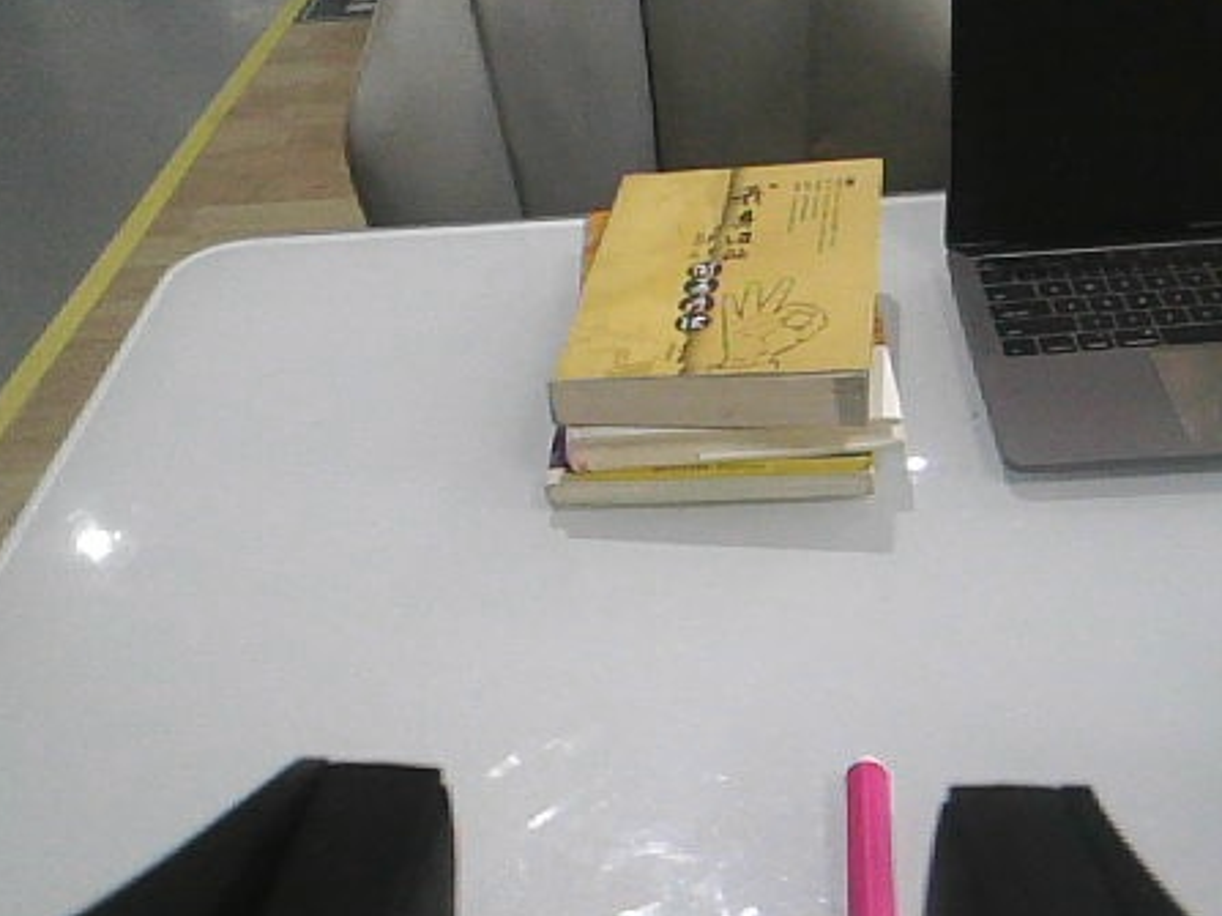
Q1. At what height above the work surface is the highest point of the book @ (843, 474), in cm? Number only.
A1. 1.7

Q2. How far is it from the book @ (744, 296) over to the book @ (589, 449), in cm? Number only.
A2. 10.6

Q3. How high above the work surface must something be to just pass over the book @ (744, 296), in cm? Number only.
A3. 6.9

